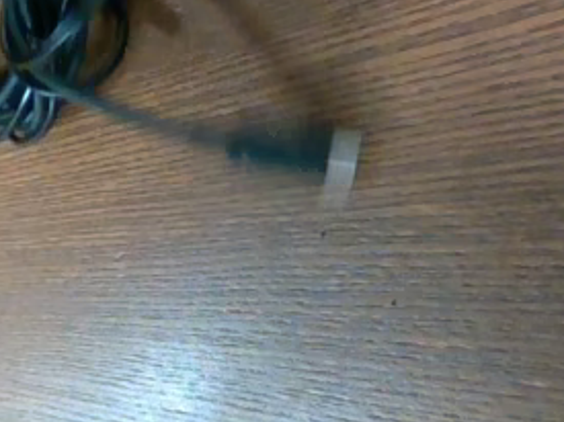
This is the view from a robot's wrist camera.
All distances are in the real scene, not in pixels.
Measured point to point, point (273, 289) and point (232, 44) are 65 mm apart.
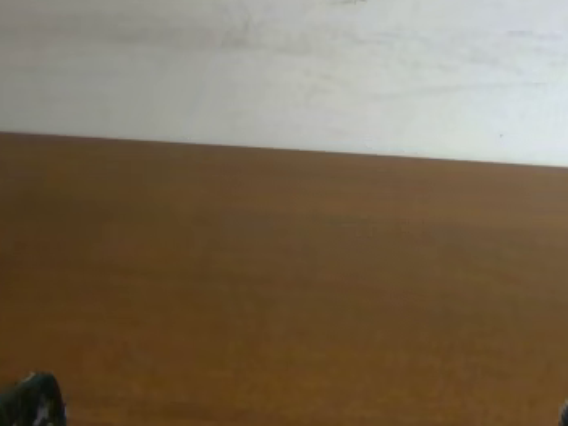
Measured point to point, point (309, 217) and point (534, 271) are 202 mm apart.
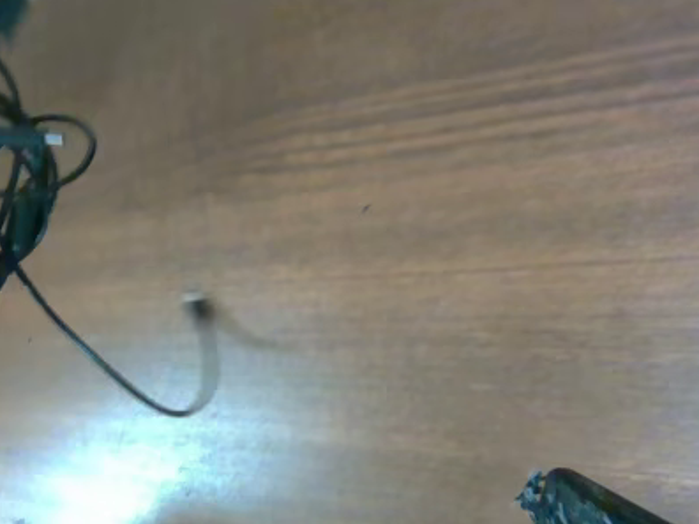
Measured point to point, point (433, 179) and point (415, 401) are 129 mm apart.
